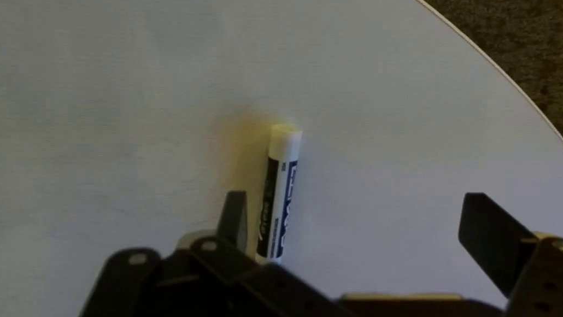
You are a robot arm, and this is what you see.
Query: Going by depth from the camera, is the point at column 97, row 315 the nearer one relative to the marker near column 278, row 197?
Result: yes
Query: Camera distance of the point at column 69, row 304?
Result: 26.8 cm
Query: Which one's further back, the point at column 489, row 316 or the point at column 323, row 189?
Result: the point at column 323, row 189
Query: Give me the range from the camera to the point at column 80, row 124.
Result: 23.2 cm
Query: how far is the point at column 247, row 268 from the marker near column 278, row 197 in real life
Result: 15.6 cm
Query: What's the distance to the point at column 248, row 178 from the camera position?
Result: 25.6 cm
Query: How far would I have to move to get from the point at column 80, row 124 to the point at column 69, row 304 in a straight line?
Result: 12.4 cm
Query: what is distance of the point at column 247, row 268 to the camera
Result: 9.9 cm
